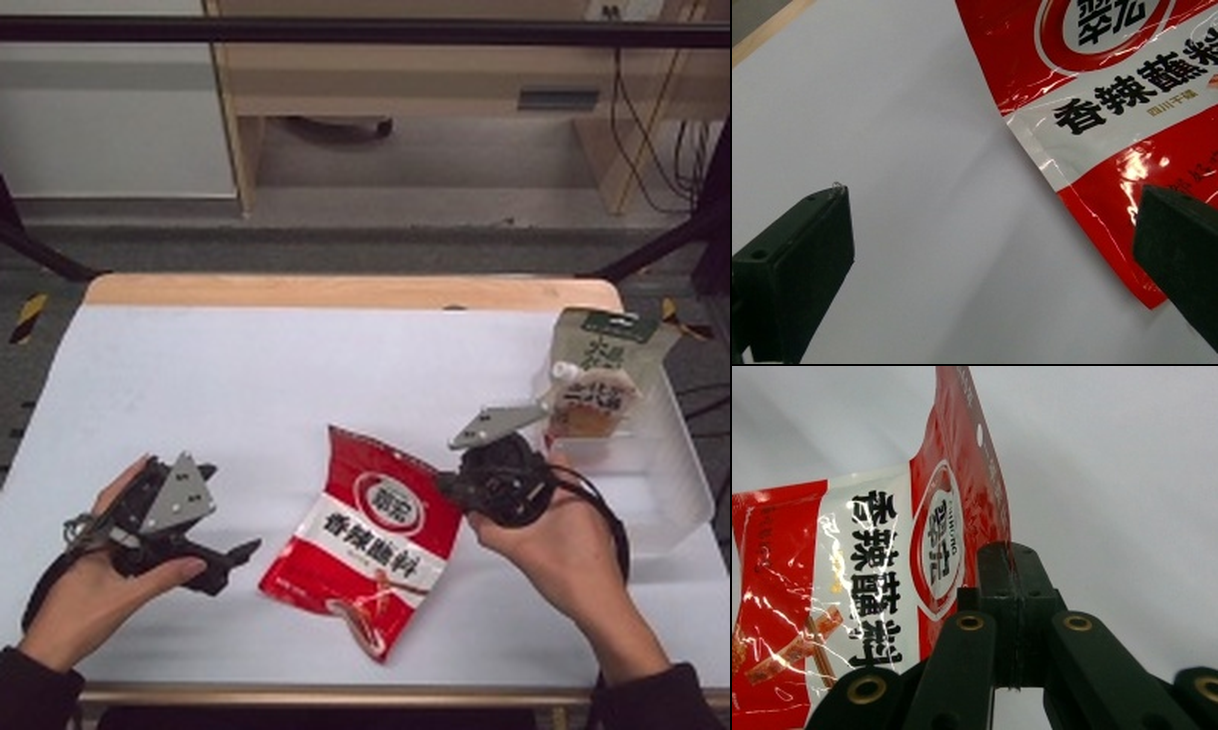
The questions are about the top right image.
Question: Distance of pixel 1099,272 relative to the packet at pixel 1153,114?
Answer: 9.1 centimetres

Question: For the packet at pixel 1153,114 and pixel 1074,330, whose distance to the camera is larger?
Answer: the packet at pixel 1153,114

Question: How far does the camera sit from pixel 1118,272?
Answer: 15.4 centimetres

